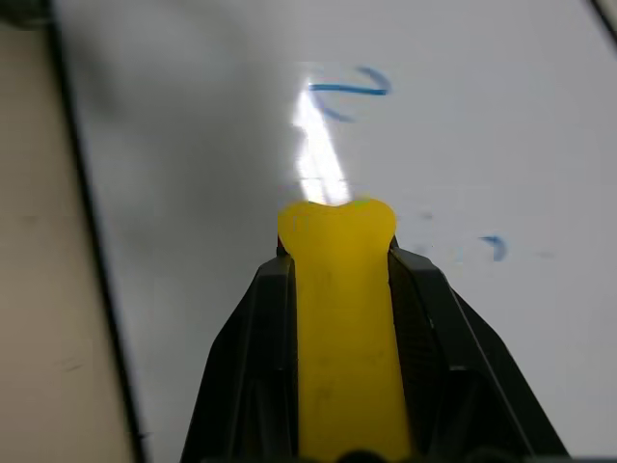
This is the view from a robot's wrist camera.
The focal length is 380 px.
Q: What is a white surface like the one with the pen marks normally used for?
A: It is normally used for writing or drawing on with markers that can be wiped off.
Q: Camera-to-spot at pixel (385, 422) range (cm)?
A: Roughly 7.2 centimeters.
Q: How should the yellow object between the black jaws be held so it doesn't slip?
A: Firmly, from both sides
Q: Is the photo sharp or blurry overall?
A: Somewhat blurry
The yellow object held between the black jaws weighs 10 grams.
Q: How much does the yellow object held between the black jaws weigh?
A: The yellow object weighs 10 grams.
